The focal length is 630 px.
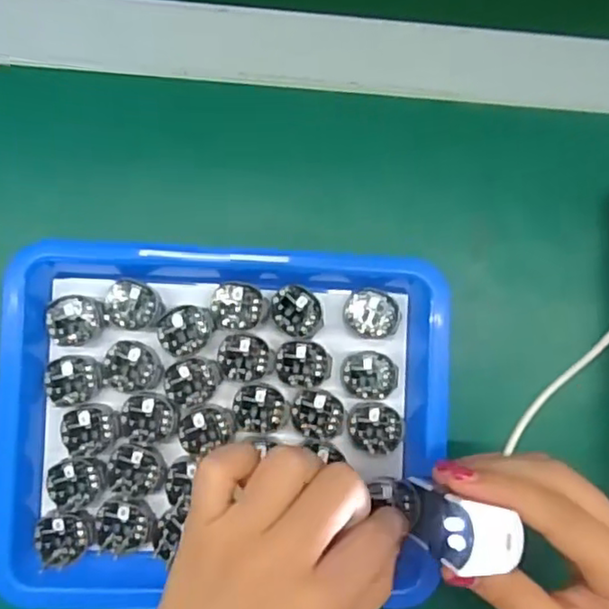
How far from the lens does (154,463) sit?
1.035ft

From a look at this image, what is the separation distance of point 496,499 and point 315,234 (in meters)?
0.168

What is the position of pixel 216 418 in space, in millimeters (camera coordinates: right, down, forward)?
(-45, 58, 318)

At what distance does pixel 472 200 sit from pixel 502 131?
0.042 meters

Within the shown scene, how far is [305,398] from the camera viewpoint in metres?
0.322

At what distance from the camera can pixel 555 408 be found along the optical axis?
35.8 centimetres

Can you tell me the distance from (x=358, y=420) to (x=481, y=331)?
8.5 cm

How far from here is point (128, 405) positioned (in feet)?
1.032

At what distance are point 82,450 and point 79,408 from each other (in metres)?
0.021

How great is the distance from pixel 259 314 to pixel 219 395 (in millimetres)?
46

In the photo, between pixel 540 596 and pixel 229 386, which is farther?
pixel 229 386

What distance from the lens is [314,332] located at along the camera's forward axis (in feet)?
1.061

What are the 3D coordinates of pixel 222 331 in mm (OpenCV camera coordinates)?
(-42, 14, 320)

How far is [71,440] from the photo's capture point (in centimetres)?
31.3

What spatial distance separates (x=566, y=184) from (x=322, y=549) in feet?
0.798

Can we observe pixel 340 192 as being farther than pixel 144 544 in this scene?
Yes

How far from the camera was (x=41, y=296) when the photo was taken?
1.037 feet

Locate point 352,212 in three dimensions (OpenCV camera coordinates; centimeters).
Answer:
(2.7, -5.1, 34.5)

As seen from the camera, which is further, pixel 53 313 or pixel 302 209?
pixel 302 209

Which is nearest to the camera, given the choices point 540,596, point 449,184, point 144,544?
point 540,596

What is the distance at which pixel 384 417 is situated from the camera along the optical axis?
1.064 feet

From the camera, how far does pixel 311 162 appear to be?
1.147 ft

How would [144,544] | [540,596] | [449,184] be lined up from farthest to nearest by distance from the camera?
1. [449,184]
2. [144,544]
3. [540,596]
